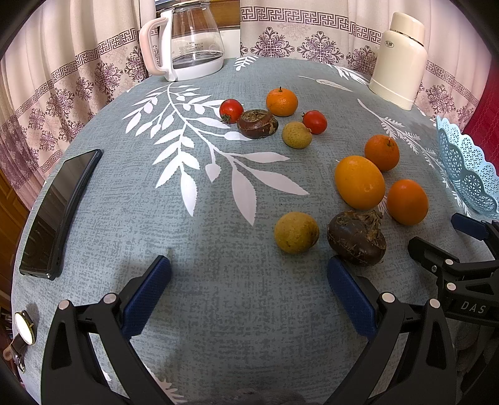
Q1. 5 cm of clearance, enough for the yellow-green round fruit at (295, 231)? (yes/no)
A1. yes

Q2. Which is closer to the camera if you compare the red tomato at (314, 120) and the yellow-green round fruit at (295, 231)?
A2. the yellow-green round fruit

